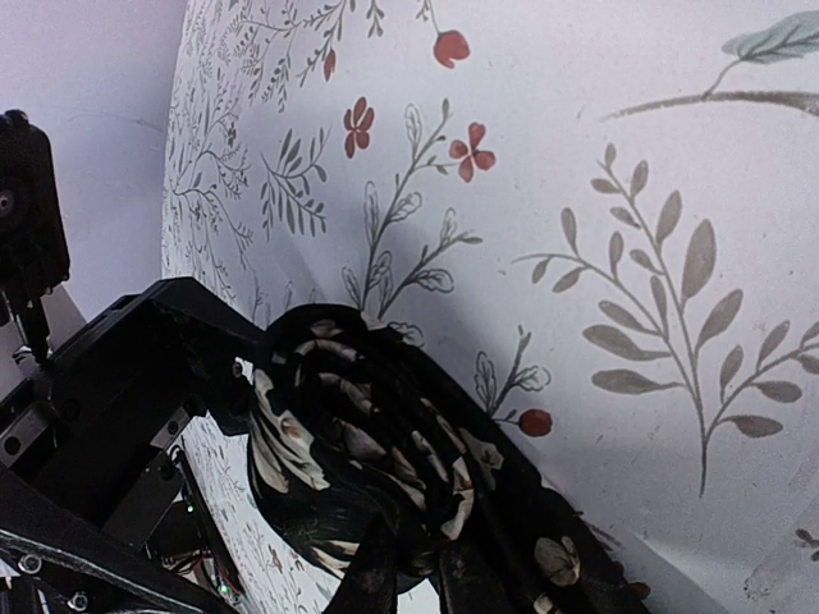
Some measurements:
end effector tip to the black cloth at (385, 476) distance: 1 in.
